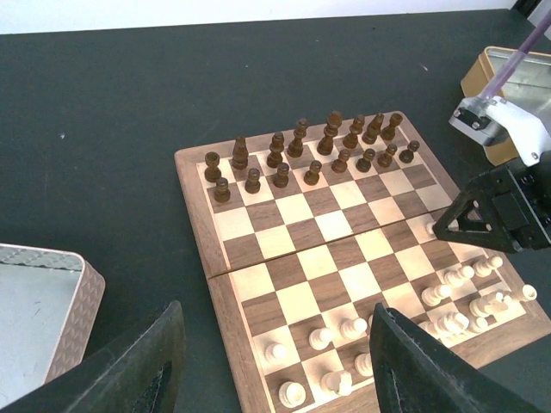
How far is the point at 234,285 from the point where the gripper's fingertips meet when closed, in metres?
0.20

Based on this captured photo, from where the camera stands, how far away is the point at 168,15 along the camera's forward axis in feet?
1.70

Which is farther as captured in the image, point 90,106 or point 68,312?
point 90,106

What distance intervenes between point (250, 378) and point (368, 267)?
141 millimetres

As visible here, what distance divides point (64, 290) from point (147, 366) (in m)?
0.27

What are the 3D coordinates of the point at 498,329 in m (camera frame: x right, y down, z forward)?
(0.198, 0.109, 0.298)

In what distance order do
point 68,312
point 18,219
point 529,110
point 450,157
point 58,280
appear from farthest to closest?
point 529,110 → point 450,157 → point 18,219 → point 58,280 → point 68,312

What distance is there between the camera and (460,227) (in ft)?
1.06

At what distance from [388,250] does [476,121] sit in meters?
0.13

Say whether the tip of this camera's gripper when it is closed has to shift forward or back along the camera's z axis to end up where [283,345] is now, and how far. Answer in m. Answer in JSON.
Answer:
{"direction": "forward", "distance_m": 0.172}

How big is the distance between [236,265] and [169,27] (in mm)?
398

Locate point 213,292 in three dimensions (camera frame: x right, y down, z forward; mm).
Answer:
(-53, 70, 282)

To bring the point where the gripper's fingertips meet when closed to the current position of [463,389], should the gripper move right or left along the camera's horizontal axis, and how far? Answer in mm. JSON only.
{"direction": "right", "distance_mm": 29}

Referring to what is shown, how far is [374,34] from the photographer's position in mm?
561

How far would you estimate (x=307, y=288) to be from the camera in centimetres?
29.4

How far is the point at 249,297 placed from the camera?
284 millimetres

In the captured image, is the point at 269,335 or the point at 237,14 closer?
the point at 269,335

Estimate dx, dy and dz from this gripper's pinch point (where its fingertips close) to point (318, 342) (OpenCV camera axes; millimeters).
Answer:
(32, 71, 168)

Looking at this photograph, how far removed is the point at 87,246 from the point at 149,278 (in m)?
0.07

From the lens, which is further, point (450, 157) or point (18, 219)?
point (450, 157)

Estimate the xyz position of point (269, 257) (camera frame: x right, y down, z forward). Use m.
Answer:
(-0.007, 0.044, 0.304)

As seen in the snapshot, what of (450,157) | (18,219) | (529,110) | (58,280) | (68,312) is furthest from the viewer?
(529,110)

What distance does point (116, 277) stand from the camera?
0.30 metres

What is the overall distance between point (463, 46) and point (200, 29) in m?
0.45

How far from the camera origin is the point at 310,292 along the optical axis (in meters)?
0.29

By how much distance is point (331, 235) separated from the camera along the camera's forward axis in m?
0.32

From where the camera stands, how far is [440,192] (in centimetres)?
36.9
